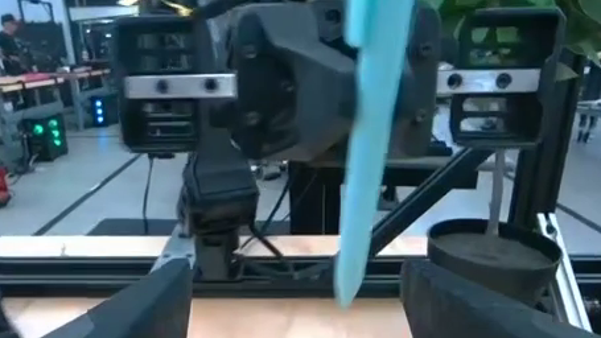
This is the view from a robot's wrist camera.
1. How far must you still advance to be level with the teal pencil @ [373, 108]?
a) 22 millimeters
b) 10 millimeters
b) 10 millimeters
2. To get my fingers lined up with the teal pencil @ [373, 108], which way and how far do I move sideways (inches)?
Right: 0.7 inches
